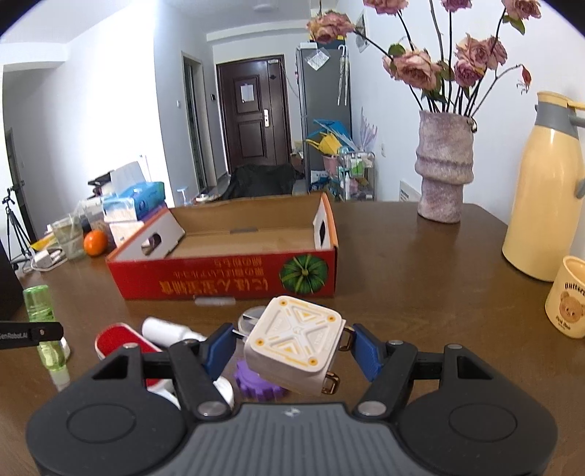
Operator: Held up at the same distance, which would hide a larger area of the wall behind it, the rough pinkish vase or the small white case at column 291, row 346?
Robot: the rough pinkish vase
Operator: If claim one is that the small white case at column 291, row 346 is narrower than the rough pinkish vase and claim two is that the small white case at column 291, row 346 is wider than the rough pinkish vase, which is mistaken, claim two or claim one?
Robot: claim two
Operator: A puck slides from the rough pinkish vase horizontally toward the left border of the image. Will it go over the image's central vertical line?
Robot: yes
